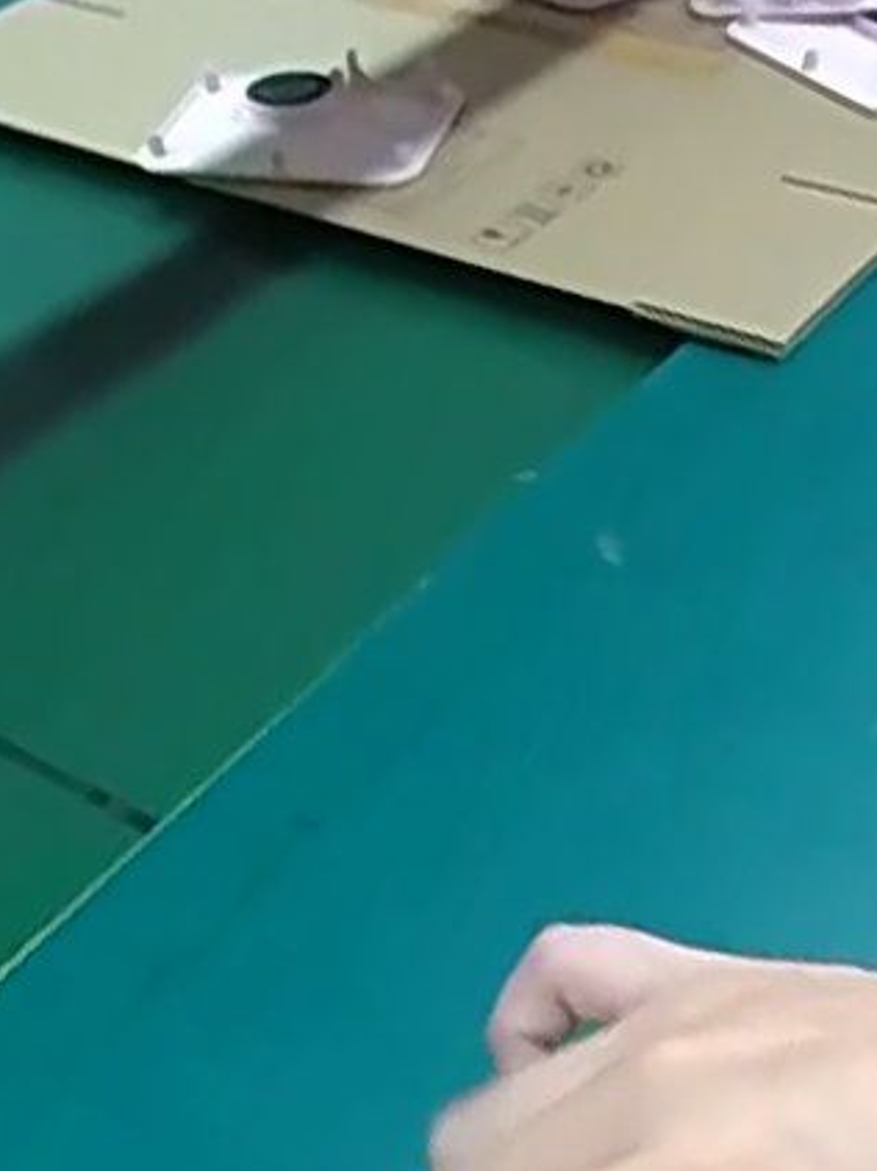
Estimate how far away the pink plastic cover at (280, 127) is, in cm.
75.5
